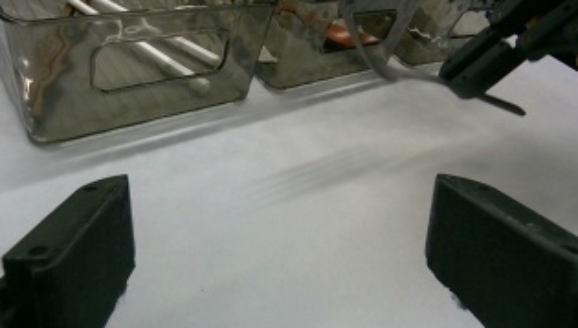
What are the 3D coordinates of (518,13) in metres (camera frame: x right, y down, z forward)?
(0.142, -0.094, 0.264)

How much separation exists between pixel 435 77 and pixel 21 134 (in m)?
0.375

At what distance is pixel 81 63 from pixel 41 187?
0.220 feet

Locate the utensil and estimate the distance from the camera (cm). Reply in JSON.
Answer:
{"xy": [369, 55], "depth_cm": 36.6}

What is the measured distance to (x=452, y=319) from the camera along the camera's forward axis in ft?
0.718

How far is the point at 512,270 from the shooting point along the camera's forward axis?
0.079 m

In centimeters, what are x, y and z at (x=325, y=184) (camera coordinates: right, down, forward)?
(2.3, 1.3, 26.2)

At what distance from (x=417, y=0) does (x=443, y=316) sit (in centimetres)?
25.5

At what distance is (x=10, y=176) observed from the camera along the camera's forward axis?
0.190 m

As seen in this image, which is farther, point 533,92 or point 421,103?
point 533,92

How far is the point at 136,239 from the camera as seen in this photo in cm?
19.1

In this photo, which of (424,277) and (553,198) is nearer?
(424,277)

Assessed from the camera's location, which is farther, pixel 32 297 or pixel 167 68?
pixel 167 68

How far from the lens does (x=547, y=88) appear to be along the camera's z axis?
19.44 inches

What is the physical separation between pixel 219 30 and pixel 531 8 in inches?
7.60

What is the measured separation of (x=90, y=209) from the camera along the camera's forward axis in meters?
0.071

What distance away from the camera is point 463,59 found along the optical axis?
0.271m

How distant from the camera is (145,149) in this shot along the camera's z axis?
23.3 cm
